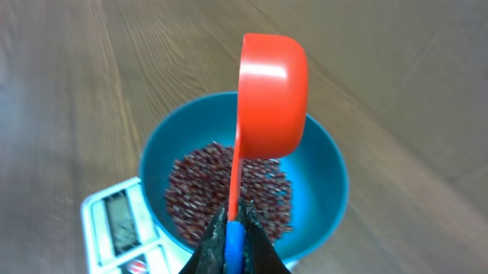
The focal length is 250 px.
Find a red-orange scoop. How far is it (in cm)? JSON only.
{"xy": [273, 74], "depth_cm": 10.0}
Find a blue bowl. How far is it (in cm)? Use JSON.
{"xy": [200, 122], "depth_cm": 25.9}
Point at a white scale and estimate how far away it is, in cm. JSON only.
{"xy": [130, 246], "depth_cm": 22.7}
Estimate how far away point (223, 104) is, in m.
0.26
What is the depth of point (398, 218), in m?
0.30
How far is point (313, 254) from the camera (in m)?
0.26
